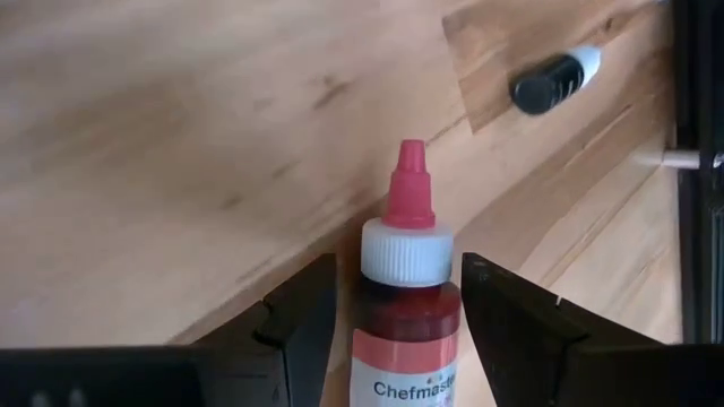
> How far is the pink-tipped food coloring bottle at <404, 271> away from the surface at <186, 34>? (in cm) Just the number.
7.9
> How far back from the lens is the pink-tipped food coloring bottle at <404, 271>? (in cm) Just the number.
9.8
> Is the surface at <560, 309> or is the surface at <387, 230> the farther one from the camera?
surface at <387, 230>
